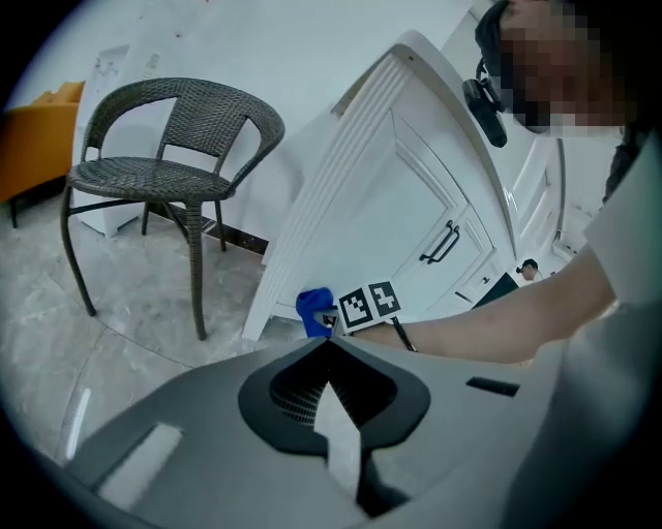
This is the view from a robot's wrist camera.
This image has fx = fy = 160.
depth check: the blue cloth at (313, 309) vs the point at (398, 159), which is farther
The blue cloth at (313, 309).
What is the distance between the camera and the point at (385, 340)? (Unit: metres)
Roughly 0.211 m.
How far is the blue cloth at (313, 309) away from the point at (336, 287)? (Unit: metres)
Roughly 0.075 m.
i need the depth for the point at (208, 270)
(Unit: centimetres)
Roughly 55.7 cm.
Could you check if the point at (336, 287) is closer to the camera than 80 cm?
Yes.
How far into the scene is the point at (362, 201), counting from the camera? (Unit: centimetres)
Roughly 26.2 cm.
